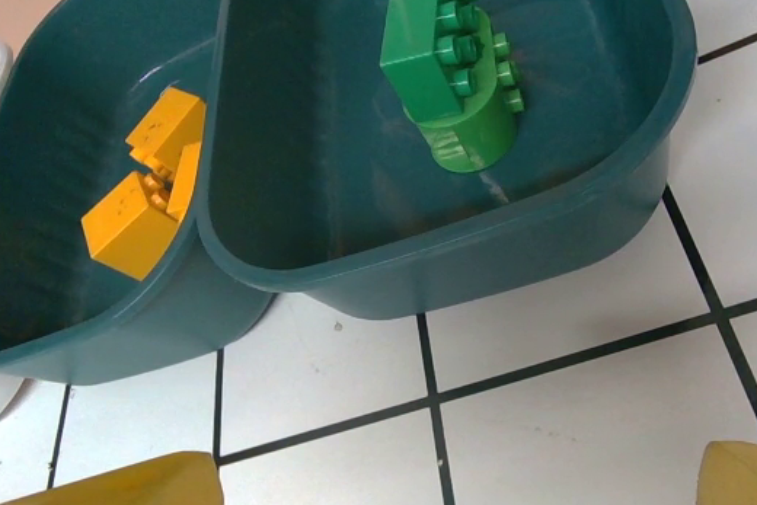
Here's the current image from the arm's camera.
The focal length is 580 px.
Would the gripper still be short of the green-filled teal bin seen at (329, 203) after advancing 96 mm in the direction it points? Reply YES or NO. YES
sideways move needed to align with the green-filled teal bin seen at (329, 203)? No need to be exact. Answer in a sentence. It's 53 mm to the left.
